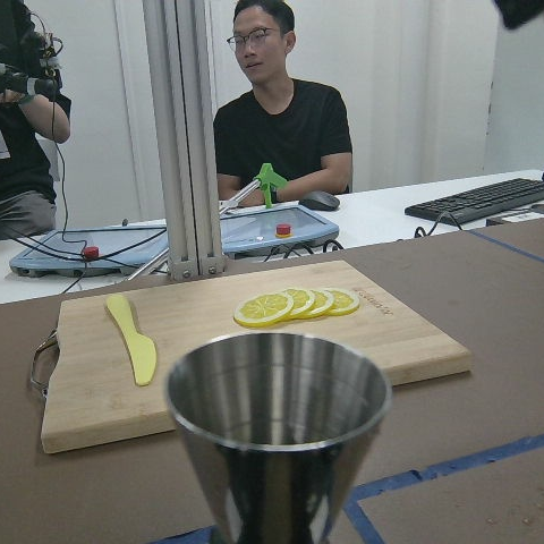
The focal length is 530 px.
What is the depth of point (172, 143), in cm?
57.9
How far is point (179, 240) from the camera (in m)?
0.620
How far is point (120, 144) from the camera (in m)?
2.426
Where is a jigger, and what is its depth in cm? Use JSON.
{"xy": [279, 413], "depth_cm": 14.4}
